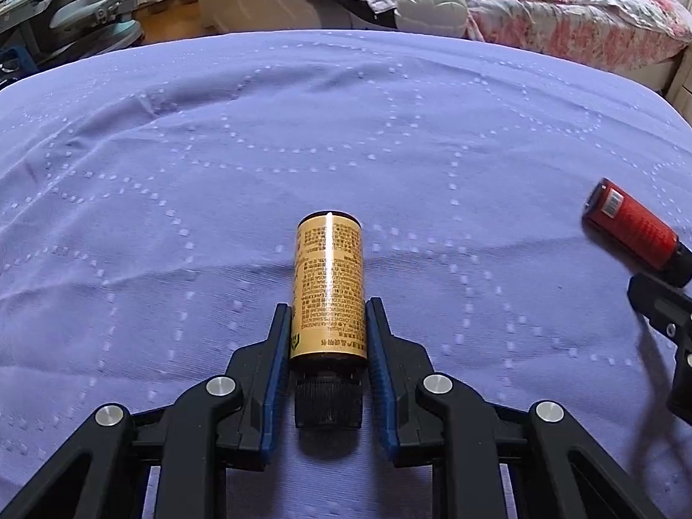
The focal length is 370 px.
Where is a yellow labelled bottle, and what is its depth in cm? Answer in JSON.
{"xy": [327, 345], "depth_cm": 9.6}
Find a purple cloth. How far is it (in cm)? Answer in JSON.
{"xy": [95, 241], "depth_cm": 14.5}
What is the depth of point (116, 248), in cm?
14.3
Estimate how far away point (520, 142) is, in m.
0.187
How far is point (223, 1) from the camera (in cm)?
138.4
